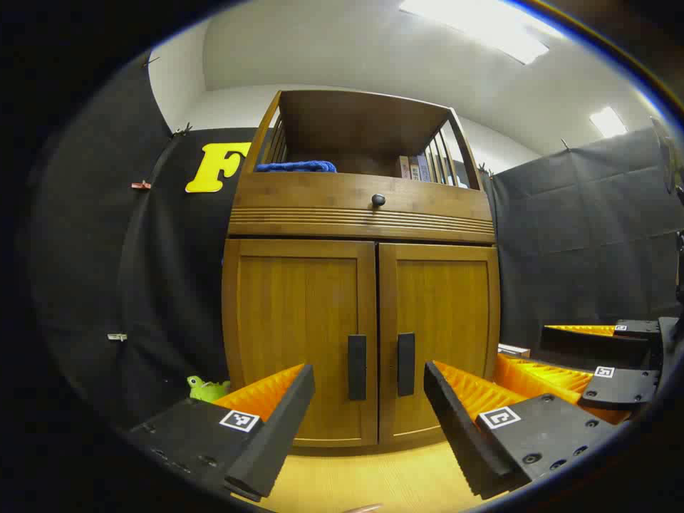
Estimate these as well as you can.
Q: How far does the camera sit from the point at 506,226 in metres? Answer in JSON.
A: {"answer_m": 1.138}
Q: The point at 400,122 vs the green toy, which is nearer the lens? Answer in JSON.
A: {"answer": "green toy"}
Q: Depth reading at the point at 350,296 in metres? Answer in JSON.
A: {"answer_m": 0.410}
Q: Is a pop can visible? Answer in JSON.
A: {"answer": false}
